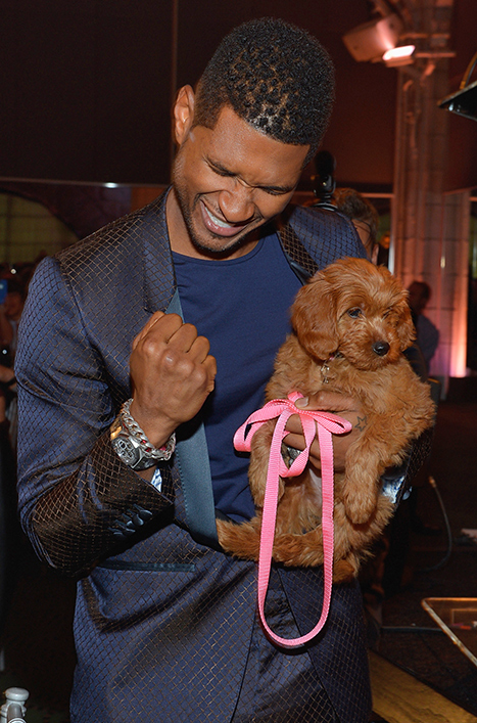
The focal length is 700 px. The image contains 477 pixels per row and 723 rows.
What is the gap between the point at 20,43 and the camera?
35.6ft

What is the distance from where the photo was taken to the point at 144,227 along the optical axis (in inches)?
67.3

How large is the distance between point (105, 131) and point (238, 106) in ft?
35.8

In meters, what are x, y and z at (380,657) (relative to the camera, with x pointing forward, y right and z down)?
(3.28, 0.67, 1.38)

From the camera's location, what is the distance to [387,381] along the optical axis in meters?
2.34

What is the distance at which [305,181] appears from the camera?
13367mm

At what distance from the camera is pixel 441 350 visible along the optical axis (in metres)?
15.6

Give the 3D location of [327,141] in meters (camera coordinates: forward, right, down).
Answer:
(13.50, 1.71, -4.24)

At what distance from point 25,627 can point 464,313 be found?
1288 centimetres

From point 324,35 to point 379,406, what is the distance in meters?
12.3

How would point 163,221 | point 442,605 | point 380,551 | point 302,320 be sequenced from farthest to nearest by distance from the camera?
1. point 380,551
2. point 442,605
3. point 302,320
4. point 163,221

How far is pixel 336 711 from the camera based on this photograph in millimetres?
1629

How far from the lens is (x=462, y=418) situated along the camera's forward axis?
14281mm

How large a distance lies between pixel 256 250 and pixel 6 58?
10668mm

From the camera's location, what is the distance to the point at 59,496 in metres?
1.45

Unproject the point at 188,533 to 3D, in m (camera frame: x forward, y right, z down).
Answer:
(1.63, -0.12, 0.40)

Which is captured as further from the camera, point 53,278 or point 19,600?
point 19,600

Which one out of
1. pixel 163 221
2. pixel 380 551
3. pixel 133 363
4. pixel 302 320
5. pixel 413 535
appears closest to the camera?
pixel 133 363

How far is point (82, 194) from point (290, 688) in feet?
38.5

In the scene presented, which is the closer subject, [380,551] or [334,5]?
[380,551]

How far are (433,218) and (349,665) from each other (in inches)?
577

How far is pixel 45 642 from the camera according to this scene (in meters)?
4.90

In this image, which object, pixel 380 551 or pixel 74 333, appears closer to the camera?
pixel 74 333
